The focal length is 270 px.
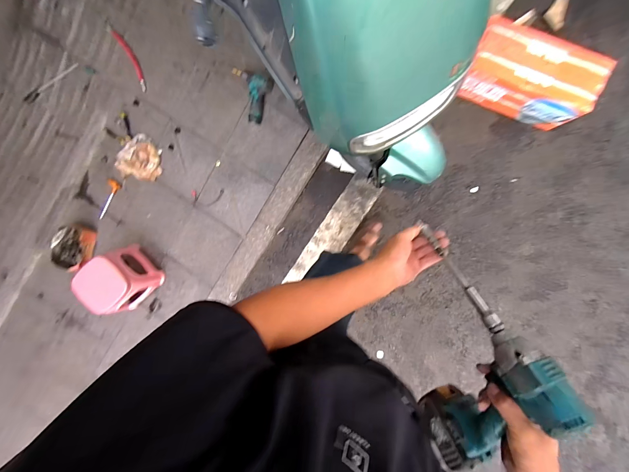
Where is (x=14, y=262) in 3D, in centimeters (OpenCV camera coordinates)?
(-147.5, 13.1, 134.6)

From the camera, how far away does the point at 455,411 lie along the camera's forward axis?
0.439 meters

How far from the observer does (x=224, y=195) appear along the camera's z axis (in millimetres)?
1298

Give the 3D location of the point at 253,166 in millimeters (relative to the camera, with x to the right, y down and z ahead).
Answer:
(-280, -316, 1250)

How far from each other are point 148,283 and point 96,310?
0.702ft

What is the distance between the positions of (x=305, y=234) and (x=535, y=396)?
1032mm

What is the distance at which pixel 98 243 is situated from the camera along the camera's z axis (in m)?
1.351

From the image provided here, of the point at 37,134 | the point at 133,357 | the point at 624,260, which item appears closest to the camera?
the point at 133,357

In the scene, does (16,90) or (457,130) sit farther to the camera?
(16,90)

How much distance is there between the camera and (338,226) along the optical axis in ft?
4.186

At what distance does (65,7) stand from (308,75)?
1519 millimetres

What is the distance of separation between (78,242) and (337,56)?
4.966 feet

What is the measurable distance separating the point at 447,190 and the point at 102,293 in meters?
1.550

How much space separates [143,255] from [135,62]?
34.46 inches

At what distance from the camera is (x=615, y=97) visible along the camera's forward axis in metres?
1.147

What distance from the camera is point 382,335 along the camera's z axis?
1.284 m

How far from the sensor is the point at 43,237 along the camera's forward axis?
1.353 metres

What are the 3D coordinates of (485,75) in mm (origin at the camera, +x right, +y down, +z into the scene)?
(638, -596, 1020)

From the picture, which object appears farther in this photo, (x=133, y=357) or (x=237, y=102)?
(x=237, y=102)

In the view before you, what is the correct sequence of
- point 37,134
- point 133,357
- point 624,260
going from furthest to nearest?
point 37,134 → point 624,260 → point 133,357

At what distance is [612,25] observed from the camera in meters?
1.104

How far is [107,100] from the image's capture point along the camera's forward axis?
50.96 inches
